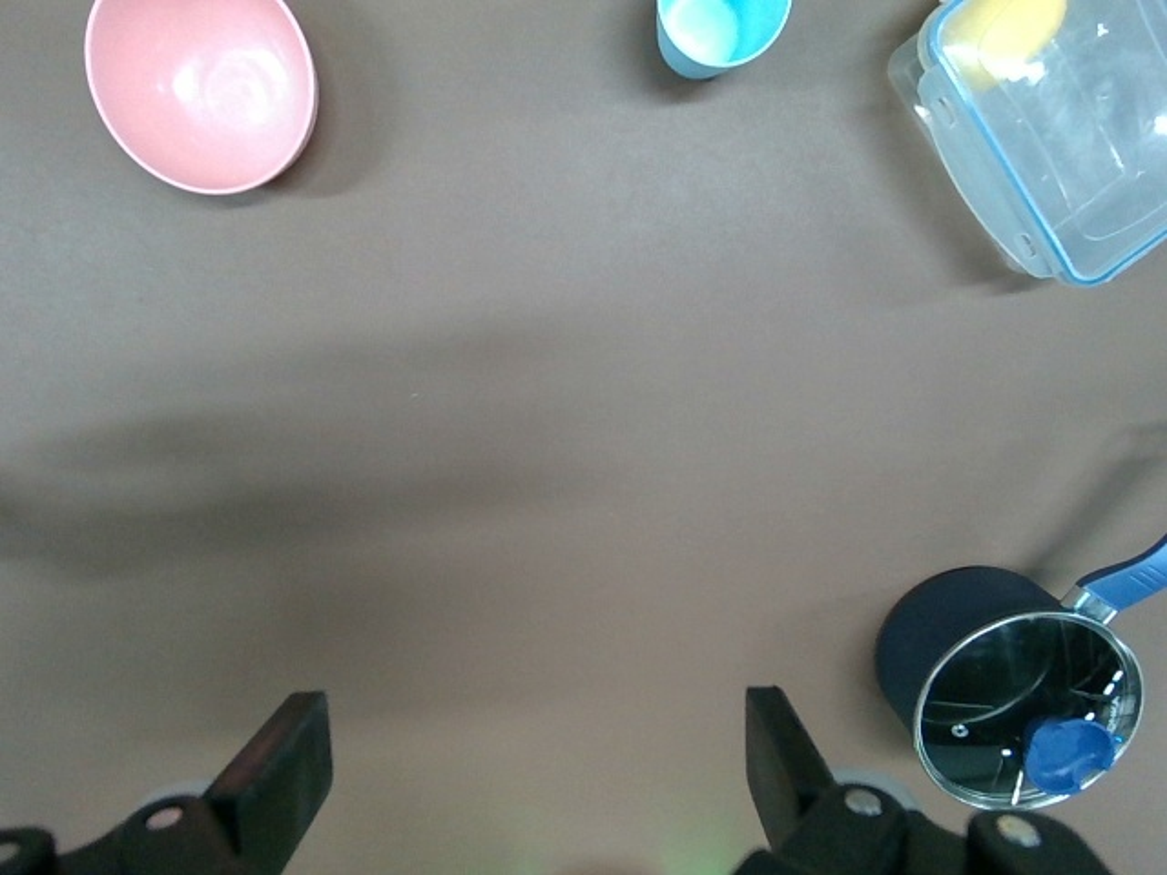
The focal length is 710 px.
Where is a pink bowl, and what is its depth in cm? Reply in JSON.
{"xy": [201, 82], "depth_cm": 46.0}
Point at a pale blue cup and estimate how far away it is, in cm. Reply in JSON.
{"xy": [706, 37], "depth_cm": 46.2}
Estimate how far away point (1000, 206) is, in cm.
44.8
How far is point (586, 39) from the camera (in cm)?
46.6
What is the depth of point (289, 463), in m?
0.54
